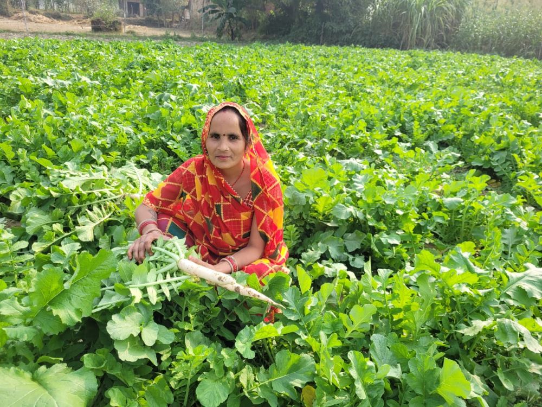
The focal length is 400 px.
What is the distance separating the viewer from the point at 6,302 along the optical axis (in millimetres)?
1428

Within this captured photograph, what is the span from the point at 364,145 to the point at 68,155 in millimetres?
3315

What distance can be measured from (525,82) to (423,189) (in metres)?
7.73

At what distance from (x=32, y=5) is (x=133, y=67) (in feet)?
134

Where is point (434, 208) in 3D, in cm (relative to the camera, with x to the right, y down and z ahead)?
(134, 4, 327)

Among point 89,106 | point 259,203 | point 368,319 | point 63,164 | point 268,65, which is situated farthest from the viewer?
point 268,65

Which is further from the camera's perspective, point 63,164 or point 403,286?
point 63,164

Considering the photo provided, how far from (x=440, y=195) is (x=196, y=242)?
2593 mm

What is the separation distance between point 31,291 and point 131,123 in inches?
142

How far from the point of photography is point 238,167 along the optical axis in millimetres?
2322

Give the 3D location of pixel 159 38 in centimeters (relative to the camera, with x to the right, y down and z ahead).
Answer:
(-765, -1124, 2747)

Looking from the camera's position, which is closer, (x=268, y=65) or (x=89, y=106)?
(x=89, y=106)

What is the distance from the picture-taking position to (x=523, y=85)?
880cm

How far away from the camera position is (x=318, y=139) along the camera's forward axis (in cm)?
523

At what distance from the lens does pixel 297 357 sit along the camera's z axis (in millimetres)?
1576

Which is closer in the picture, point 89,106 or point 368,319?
point 368,319

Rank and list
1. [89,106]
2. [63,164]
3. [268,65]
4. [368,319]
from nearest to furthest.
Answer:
[368,319] → [63,164] → [89,106] → [268,65]

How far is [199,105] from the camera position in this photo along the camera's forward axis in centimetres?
518

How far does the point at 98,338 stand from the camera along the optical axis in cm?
166

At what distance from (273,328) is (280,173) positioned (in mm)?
2213

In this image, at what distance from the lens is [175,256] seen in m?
1.88

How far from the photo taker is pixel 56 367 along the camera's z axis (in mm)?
1343

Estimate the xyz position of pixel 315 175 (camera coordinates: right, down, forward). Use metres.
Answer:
(0.34, -0.21, 3.04)
